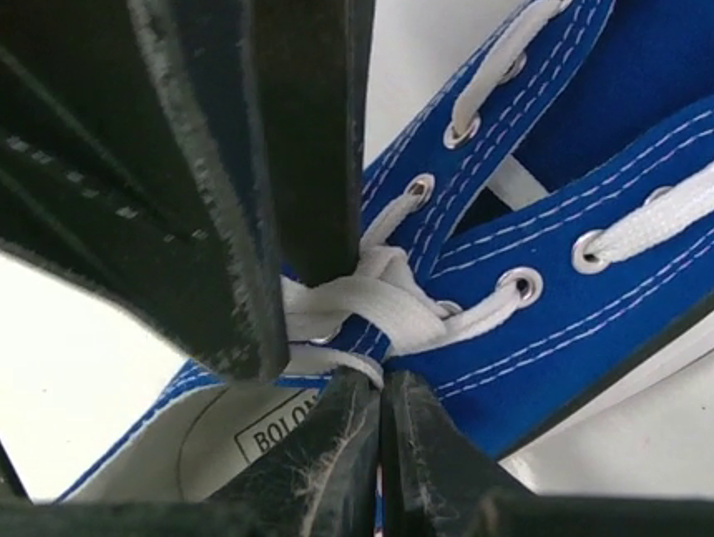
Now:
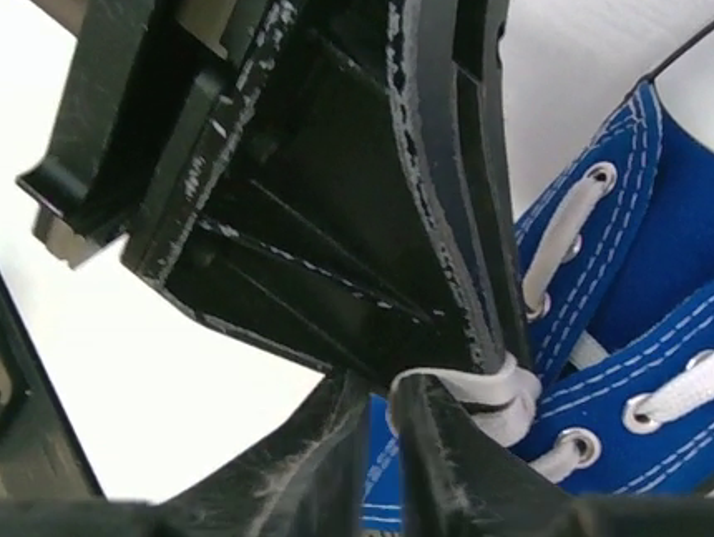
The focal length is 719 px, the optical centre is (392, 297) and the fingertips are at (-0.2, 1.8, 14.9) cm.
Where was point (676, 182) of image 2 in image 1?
[644, 3]
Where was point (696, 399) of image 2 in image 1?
[651, 238]
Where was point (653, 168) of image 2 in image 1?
out of view
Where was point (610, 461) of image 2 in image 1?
[551, 301]
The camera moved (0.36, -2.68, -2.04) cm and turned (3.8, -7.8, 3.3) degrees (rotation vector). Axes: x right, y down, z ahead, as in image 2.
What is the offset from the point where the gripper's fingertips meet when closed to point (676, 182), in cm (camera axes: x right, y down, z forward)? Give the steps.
In image 1: (644, 3)
Lens distortion: small
Without the rotation = (644, 3) rotated by (-3.8, 7.8, -3.3) degrees = (735, 25)
Parallax in y = 25 - 182 = -157 px
Pixels from centre = 25 - 297 = -272 px
Depth = (focal length * move down - pixels from centre * move ahead) / parallax = (719 * (-2.68) - (-272) * (-2.04)) / (-157) = (-1926.92 - 554.88) / (-157) = -2481.8 / (-157) = 15.8 cm
Right of the camera = (x - centre x) * depth / focal length = (676 - 392) * 15.8 / 719 = 6.2 cm
Down from the camera = (y - centre y) * depth / focal length = (182 - 297) * 15.8 / 719 = -2.5 cm
Offset = (right, down, depth) - fingertips = (6.2, -2.5, 15.8) - (-0.2, 1.8, 14.9) = (6.4, -4.3, 0.9) cm
If I closed now, would that point be between the fingertips? no
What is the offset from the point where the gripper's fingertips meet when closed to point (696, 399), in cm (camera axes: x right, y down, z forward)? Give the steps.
In image 1: (651, 238)
Lens distortion: small
Without the rotation = (651, 238) rotated by (-3.8, 7.8, -3.3) degrees = (764, 265)
Parallax in y = 265 - 399 = -134 px
Pixels from centre = 265 - 297 = -32 px
Depth = (focal length * move down - pixels from centre * move ahead) / parallax = (719 * (-2.68) - (-32) * (-2.04)) / (-134) = (-1926.92 - 65.28) / (-134) = -1992.2 / (-134) = 14.9 cm
Right of the camera = (x - centre x) * depth / focal length = (696 - 392) * 14.9 / 719 = 6.3 cm
Down from the camera = (y - centre y) * depth / focal length = (399 - 297) * 14.9 / 719 = 2.1 cm
Offset = (right, down, depth) - fingertips = (6.3, 2.1, 14.9) - (-0.2, 1.8, 14.9) = (6.5, 0.3, 0.0) cm
If I closed now, would that point be between the fingertips? no
